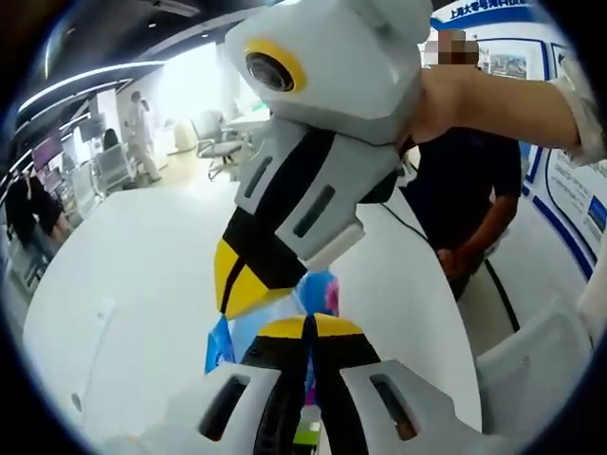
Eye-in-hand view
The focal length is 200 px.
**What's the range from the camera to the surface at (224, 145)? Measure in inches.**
84.6 inches.

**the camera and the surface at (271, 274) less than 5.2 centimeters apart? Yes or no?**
No.

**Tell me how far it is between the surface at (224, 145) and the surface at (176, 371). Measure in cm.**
247.5 centimeters.

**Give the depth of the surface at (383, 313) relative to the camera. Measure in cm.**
23.6 centimeters.

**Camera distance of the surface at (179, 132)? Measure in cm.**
320.4 centimeters.

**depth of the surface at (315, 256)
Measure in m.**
0.086 meters.

